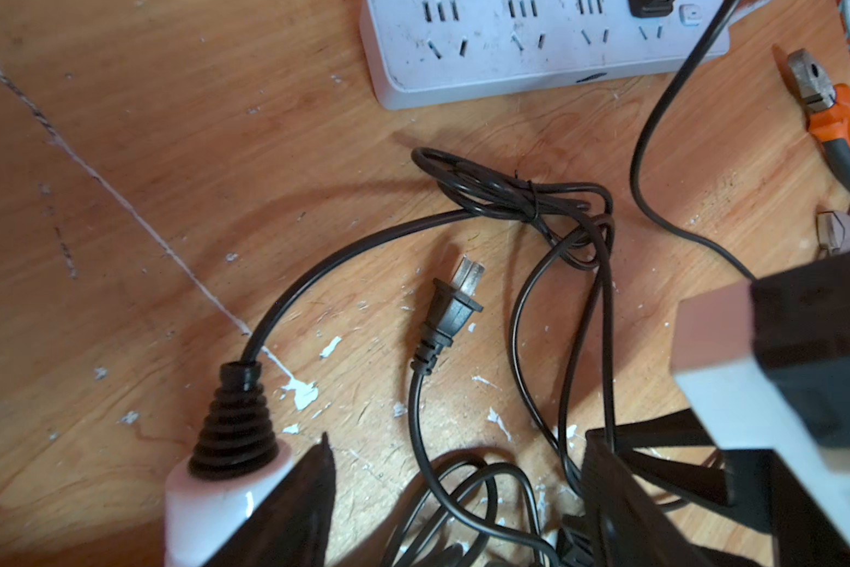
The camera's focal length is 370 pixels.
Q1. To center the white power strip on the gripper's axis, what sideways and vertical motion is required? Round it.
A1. Centering the claw on the white power strip means moving it 0 centimetres right and 9 centimetres up.

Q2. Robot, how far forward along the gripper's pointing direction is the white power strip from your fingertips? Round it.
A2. The white power strip lies ahead of the gripper tips, along the gripper axis, by 12 centimetres.

